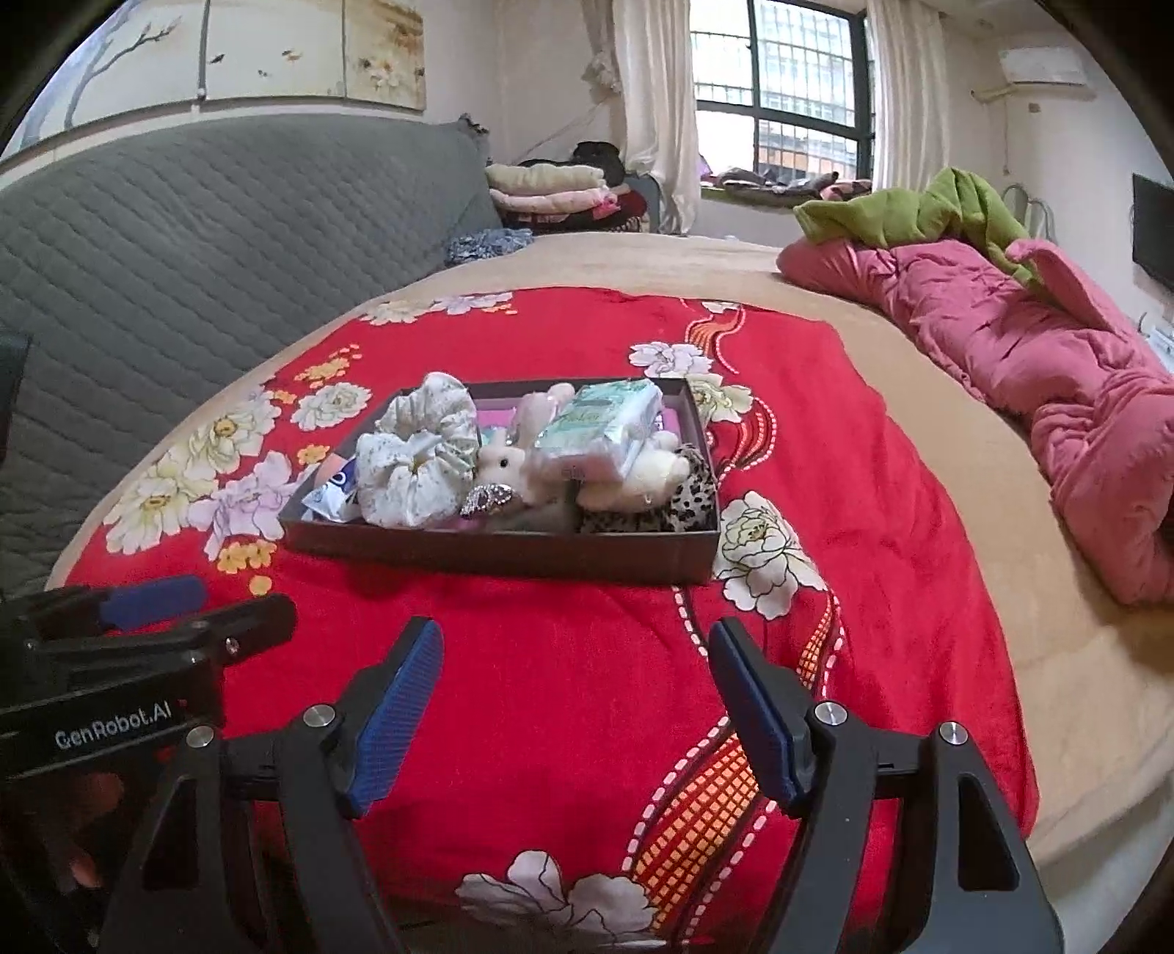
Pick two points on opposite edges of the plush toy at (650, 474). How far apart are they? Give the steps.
Actual span: about 5.5 cm
Opposite edges: (601, 511), (679, 454)
Span in the image = sqrt((679 - 601)^2 + (511 - 454)^2) = 97 px
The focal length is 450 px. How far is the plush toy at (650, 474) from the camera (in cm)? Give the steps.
Depth = focal length * actual span / span in the image = 450 * 5.5 / 97 = 25.5 cm
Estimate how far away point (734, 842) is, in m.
0.140
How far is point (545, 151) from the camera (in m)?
2.089
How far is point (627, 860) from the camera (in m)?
0.145
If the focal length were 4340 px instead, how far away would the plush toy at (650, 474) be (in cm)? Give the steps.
Depth = focal length * actual span / span in the image = 4340 * 5.5 / 97 = 246.1 cm
